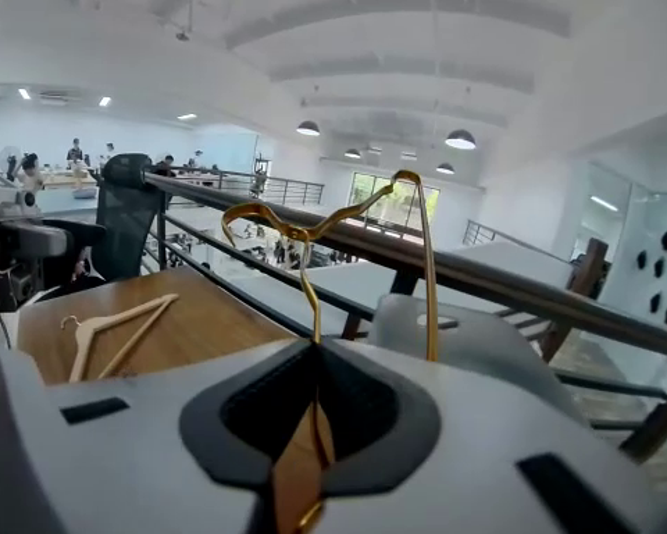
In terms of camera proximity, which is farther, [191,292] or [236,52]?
[236,52]

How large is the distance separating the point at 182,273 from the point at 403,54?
14.545ft

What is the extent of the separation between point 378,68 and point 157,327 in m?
4.716

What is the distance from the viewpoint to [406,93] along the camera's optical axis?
350.1cm

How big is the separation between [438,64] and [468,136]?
140.5 cm

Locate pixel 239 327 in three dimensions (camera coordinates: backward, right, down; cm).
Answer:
(-54.7, -25.7, 17.5)

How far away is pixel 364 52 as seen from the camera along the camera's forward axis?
2556 millimetres

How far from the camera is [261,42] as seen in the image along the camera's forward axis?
2.395m

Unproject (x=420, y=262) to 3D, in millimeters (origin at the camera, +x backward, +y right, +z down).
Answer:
(-511, 218, -9)

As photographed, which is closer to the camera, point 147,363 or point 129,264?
point 147,363

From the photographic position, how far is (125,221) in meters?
0.729

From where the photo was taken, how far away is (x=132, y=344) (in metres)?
0.355

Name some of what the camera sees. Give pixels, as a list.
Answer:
- gold hanger [299, 234]
- container [482, 346]

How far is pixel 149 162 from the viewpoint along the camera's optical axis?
0.729 m

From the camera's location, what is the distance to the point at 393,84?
3.257 metres

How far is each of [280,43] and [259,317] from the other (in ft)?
15.364

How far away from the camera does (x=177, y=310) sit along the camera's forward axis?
0.510 m
